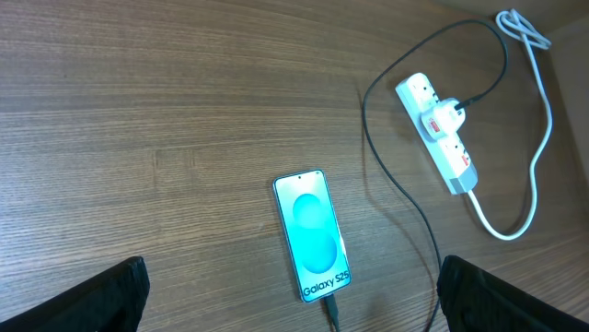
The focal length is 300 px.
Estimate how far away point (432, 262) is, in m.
0.443
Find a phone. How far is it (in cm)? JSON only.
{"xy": [301, 192], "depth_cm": 35.9}
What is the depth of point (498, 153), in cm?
57.8
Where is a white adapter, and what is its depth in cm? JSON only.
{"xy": [438, 120], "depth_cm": 43.7}
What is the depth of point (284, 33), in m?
0.407
